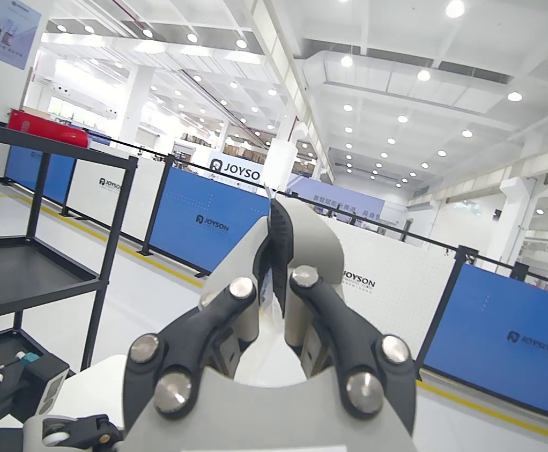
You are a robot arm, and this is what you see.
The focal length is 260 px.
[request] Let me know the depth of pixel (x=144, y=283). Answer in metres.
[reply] 2.42 m
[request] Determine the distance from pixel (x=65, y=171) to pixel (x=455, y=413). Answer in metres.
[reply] 4.51 m
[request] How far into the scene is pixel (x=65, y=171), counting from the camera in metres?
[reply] 3.12 m
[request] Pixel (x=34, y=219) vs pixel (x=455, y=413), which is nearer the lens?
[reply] pixel (x=34, y=219)
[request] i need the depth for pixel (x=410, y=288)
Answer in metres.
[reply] 2.13 m
